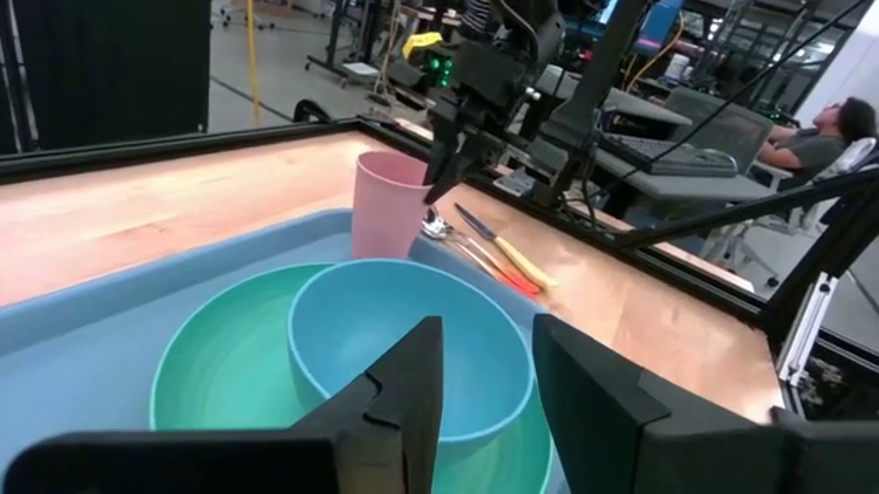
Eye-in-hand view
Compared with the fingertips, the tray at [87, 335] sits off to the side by 24.9 cm to the left.
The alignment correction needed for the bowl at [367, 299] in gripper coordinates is 6.5 cm to the left and 8.6 cm down.
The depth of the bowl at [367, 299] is 32.0 cm.
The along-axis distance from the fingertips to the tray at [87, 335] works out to 16.0 cm.
